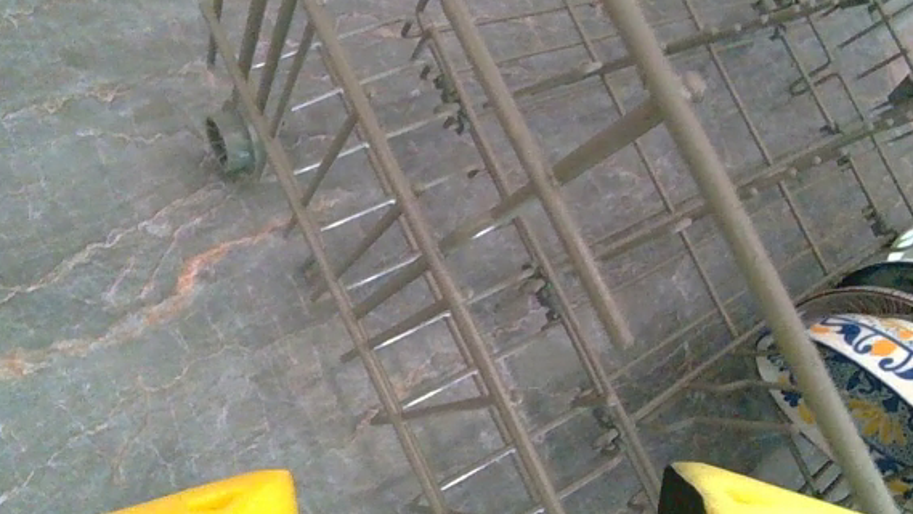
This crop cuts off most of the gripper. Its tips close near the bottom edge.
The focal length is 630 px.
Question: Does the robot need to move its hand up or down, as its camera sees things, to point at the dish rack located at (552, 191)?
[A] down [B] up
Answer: B

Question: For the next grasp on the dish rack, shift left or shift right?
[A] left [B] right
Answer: B

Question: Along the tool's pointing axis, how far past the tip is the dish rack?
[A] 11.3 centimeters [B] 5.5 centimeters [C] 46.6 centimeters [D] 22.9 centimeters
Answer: B

